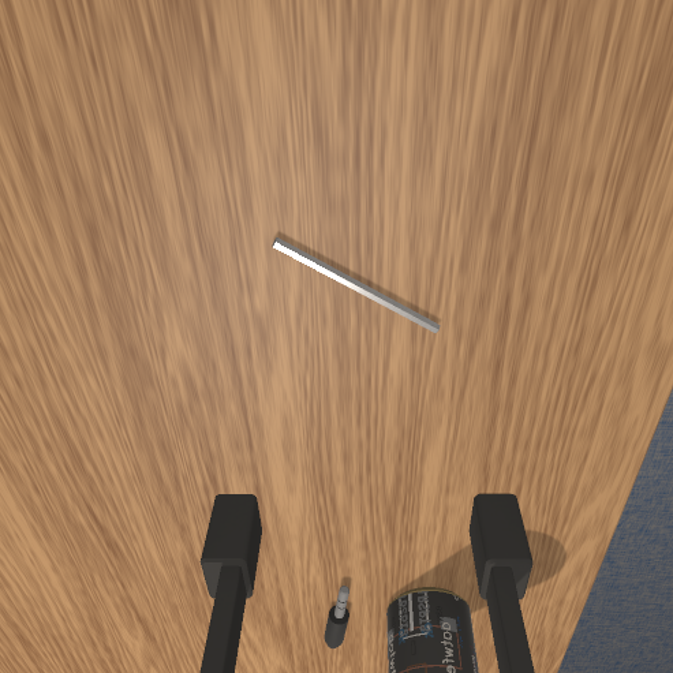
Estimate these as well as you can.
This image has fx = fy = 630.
Question: Tell me the depth offset from pixel 475,134 to the plug @ 337,620.
Answer: 184 millimeters.

Question: Tell me the depth offset from pixel 118,417 to the can @ 432,660.
Answer: 46 millimeters.

Question: Tell me the depth offset from pixel 197,210 to pixel 242,452.
Answer: 82 millimeters.

Question: Tell me the depth offset from pixel 279,215 to pixel 186,422.
Answer: 70 millimeters.

Question: What depth does the camera see pixel 620,254 at?
Answer: 241 millimeters.

